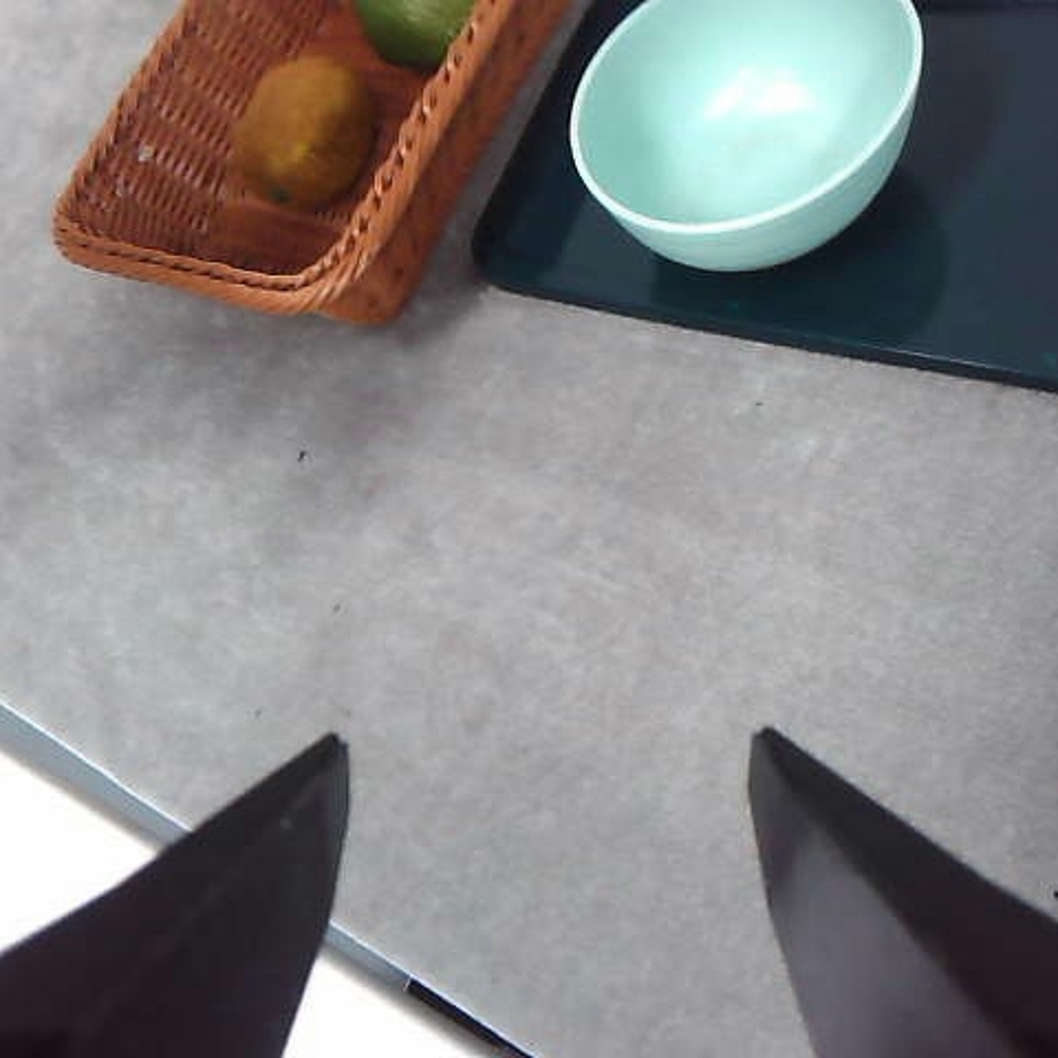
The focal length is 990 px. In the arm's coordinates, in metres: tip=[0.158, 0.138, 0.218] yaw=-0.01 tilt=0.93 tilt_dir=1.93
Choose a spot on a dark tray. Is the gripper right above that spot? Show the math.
Dark tray: pixel (1054, 241)
Spot straight below the gripper: (845, 921)
Offset right in the image ≈ 0.096 m
Offset up in the image ≈ 0.208 m
Image right, in the arm's axes = (cos(yaw), sin(yaw)) = (cos(-0.01), sin(-0.01)) = (1.000, -0.010)
Image up, in the arm's axes = (-sin(yaw), cos(yaw)) = (0.010, 1.000)
Move = offset right · image right + offset up · image up = 0.096 · (1.000, -0.010) + 0.208 · (0.010, 1.000) = (0.098, 0.207) m
Goal = tip + move = (0.158, 0.138) + (0.098, 0.207) = (0.256, 0.345) m
Length of the move = √(0.098² + 0.207²) = 0.229 m
Lined up (within 0.02 m)? 0.229 ≥ 0.02, so no
